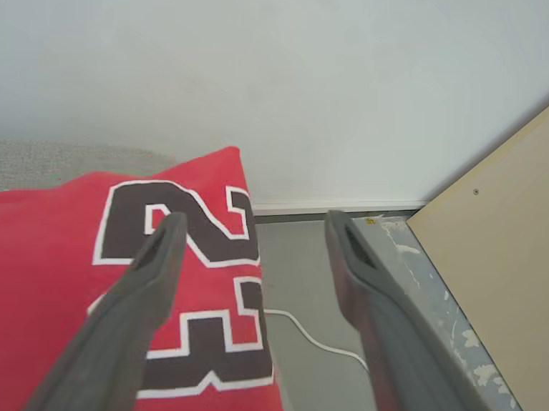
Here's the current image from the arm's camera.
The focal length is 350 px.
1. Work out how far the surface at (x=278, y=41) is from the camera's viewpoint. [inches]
15.8in.
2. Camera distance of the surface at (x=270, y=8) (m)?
0.371m.
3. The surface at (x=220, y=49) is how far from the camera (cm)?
38.8cm.
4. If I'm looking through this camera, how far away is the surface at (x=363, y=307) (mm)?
80mm.
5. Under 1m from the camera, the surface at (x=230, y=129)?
Yes.
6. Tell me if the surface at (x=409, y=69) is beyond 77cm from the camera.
No.
